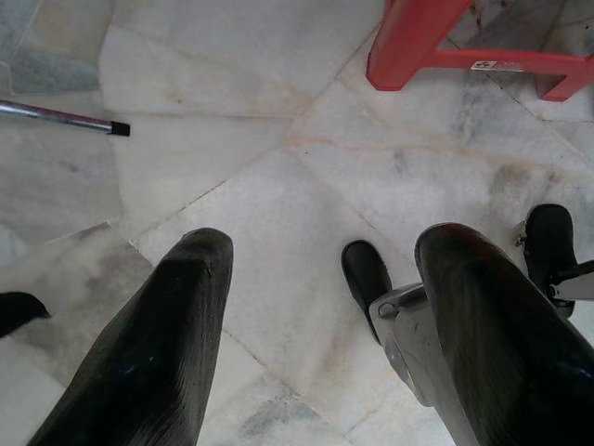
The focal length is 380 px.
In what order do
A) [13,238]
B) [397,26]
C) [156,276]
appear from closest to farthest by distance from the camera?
1. [156,276]
2. [397,26]
3. [13,238]

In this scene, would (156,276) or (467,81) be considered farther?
(467,81)

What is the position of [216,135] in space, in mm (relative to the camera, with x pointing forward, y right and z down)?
(661, -152, -155)

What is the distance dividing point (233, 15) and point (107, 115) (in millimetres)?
285

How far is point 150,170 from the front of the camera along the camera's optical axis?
67.0 cm

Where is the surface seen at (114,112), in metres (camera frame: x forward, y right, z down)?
(0.669, -0.337, -0.198)

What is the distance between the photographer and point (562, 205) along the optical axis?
64.7 cm

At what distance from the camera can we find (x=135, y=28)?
66.0 cm

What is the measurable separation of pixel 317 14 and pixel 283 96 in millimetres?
149

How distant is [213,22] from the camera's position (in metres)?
0.652

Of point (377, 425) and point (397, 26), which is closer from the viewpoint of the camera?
point (397, 26)

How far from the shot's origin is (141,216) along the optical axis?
67.7 cm

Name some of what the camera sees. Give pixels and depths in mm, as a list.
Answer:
- marble floor [278,157]: 658 mm

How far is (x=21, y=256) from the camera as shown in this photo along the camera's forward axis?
2.288 ft

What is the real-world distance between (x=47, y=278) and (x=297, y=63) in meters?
0.600

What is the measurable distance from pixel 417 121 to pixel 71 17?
63.6cm

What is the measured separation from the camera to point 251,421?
690 millimetres

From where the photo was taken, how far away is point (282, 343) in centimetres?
67.6
